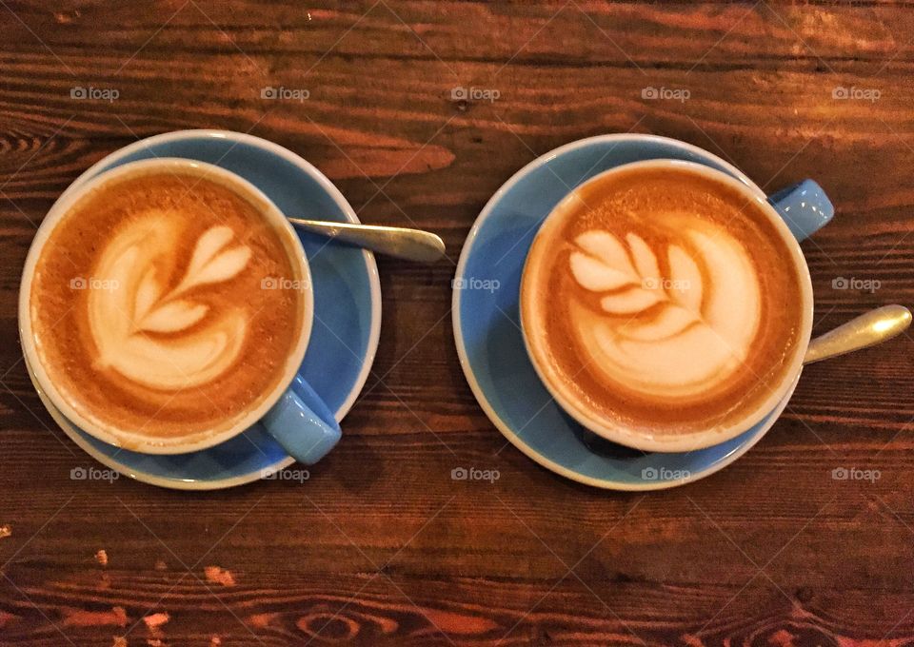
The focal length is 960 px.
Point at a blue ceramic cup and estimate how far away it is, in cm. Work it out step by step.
Pixel: (270, 409)
Edges: (53, 206), (325, 452)
Size in the image = √((325 - 53)² + (452 - 206)²) = 367 px
True size ≈ 13.7 cm
Distance from the camera = focal length × true size / size in the image = 960 × 13.7 / 367 = 35.8 cm
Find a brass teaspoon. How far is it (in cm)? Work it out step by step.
Pixel: (380, 239)
Edges: (288, 220), (443, 250)
Size in the image = √((443 - 288)² + (250 - 220)²) = 158 px
True size ≈ 6.4 cm
Distance from the camera = focal length × true size / size in the image = 960 × 6.4 / 158 = 38.9 cm
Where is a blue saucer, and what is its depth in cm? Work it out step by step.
Pixel: (332, 307)
Edges: (232, 484), (292, 153)
Size in the image = √((292 - 232)² + (484 - 153)²) = 336 px
True size ≈ 13.8 cm
Distance from the camera = focal length × true size / size in the image = 960 × 13.8 / 336 = 39.4 cm
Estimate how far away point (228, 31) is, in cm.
41.0
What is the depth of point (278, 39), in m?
0.41
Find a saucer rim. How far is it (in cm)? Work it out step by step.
Pixel: (371, 285)
Edges: (177, 488), (274, 143)
Size in the image = √((274 - 177)² + (488 - 143)²) = 358 px
True size ≈ 14.6 cm
Distance from the camera = focal length × true size / size in the image = 960 × 14.6 / 358 = 39.2 cm
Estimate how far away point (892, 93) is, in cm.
42.1
